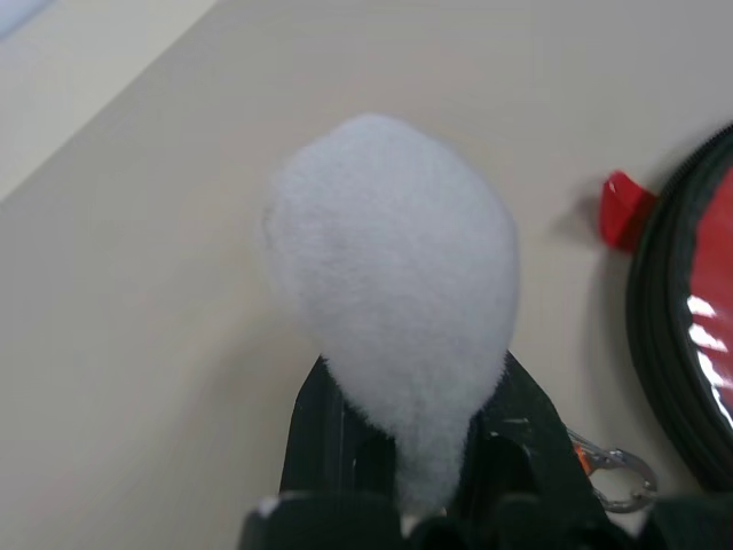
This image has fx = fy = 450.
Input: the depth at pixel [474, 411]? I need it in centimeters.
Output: 6.3
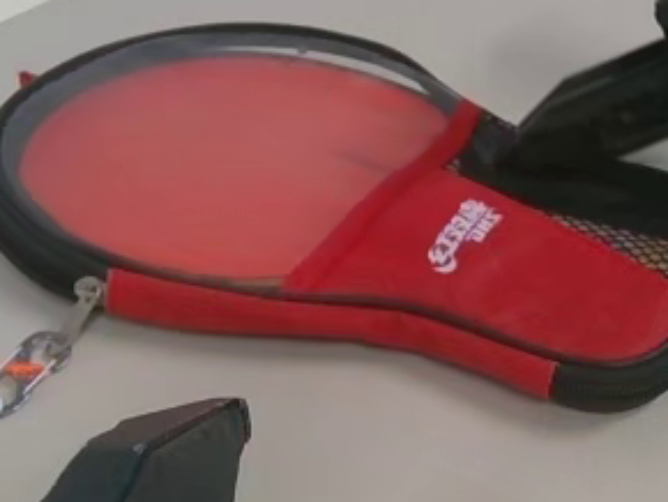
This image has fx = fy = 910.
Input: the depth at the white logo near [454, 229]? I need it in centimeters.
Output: 31.9
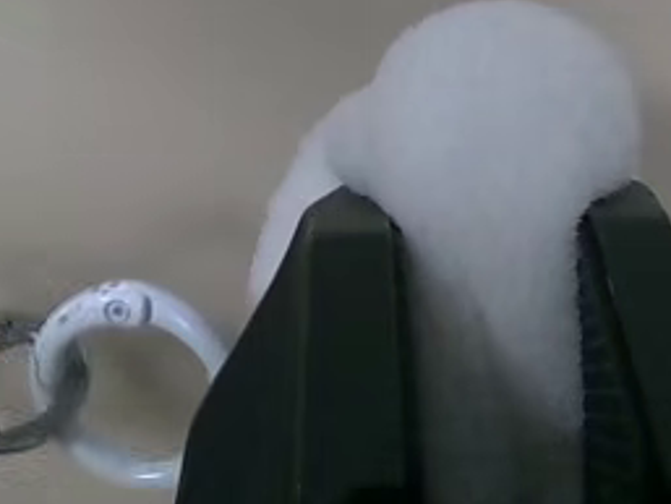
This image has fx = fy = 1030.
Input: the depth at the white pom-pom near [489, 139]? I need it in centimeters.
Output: 7.8
